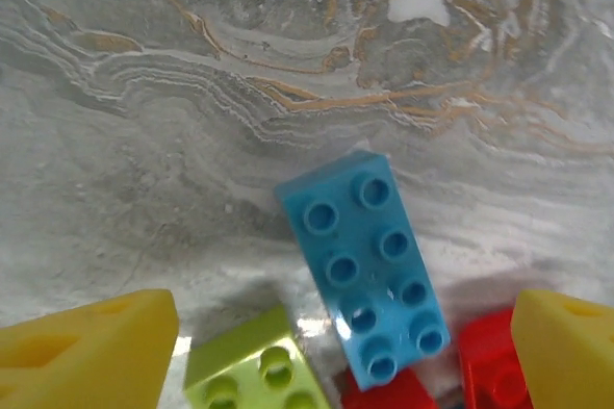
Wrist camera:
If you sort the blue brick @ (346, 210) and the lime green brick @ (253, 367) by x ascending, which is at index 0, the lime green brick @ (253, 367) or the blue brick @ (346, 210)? the lime green brick
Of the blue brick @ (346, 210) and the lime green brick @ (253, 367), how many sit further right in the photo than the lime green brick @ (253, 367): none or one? one
